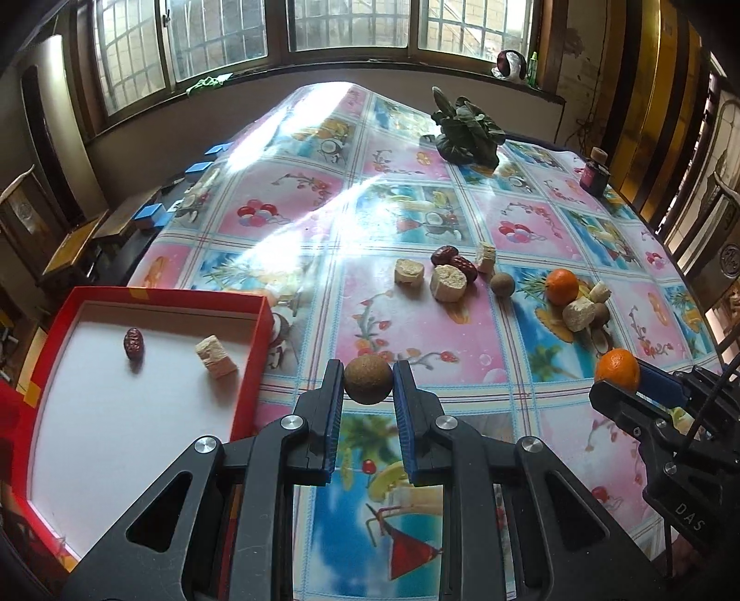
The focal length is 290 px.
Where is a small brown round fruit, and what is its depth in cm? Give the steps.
Position in the image: (368, 376)
Edge pixels: (368, 353), (368, 404)
Size in the image = 404 − 353 = 51 px
Actual size ≈ 2.1 cm
Distance = focal length × actual size ÷ size in the image = 290 × 2.1 ÷ 51 = 11.9 cm
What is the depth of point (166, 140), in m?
1.048
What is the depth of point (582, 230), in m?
0.308
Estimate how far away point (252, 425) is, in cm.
16.2
